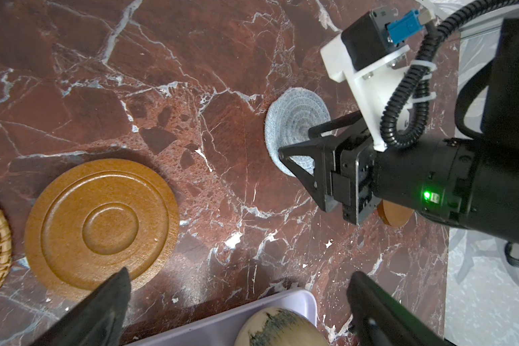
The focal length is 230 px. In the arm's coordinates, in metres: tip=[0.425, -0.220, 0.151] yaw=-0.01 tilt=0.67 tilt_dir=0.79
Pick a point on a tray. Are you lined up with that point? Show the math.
Tray: at (211, 333)
Where the gripper would land, going straight down: (167, 215)
Gap right in the image ~ 0.046 m
Gap up in the image ~ -0.124 m
Image right, in the arm's axes = (cos(yaw), sin(yaw)) = (cos(-0.01), sin(-0.01)) = (1.000, -0.010)
Image up, in the arm's axes = (-sin(yaw), cos(yaw)) = (0.010, 1.000)
Move = gap right * image right + gap up * image up = 0.046 * (1.000, -0.010) + (-0.124) * (0.010, 1.000) = (0.045, -0.124) m
Goal = tip + move = (0.425, -0.220) + (0.045, -0.124) = (0.470, -0.344) m
Distance to move = sqrt(0.045**2 + (-0.124)**2) = 0.132 m
Lined up (within 0.02 m)? 0.132 >= 0.02, so no
